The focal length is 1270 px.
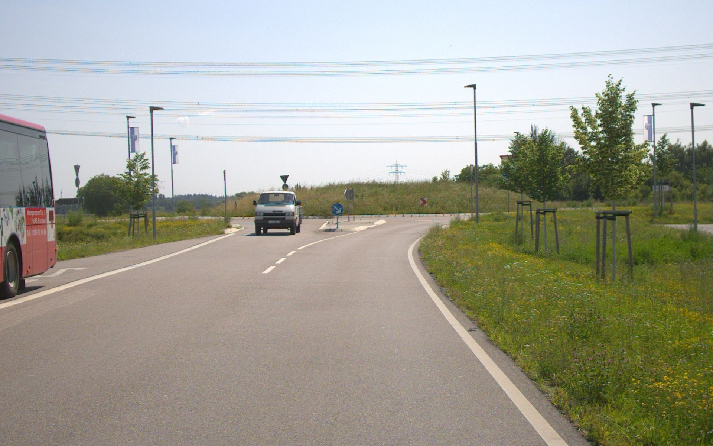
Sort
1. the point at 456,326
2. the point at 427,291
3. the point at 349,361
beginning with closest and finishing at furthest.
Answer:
the point at 349,361, the point at 456,326, the point at 427,291

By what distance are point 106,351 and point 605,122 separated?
16280mm

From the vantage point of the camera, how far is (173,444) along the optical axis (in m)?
7.78

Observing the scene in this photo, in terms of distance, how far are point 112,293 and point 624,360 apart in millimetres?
11041

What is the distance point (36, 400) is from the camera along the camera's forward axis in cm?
955

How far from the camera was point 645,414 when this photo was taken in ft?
28.2

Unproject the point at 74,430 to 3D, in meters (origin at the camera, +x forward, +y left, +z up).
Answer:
(8.20, 1.80, -1.36)

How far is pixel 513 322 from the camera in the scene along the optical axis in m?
15.5

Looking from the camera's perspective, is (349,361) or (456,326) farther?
(456,326)

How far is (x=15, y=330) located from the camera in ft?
48.2

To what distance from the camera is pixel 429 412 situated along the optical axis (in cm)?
906

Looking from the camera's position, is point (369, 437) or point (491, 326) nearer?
point (369, 437)

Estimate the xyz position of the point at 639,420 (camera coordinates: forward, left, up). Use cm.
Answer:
(857, -192, -135)

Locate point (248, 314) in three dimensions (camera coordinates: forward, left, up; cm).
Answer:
(1667, 139, -124)

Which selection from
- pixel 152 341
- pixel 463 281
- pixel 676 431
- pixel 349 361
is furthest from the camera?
pixel 463 281

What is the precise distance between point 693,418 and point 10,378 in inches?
226

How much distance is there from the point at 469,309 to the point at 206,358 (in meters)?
6.48

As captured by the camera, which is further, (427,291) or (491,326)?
(427,291)

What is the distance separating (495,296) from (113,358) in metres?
7.21

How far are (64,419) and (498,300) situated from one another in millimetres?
9832

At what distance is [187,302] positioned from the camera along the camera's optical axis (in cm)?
1843

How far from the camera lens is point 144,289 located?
21.1m

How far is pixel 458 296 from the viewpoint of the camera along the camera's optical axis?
795 inches
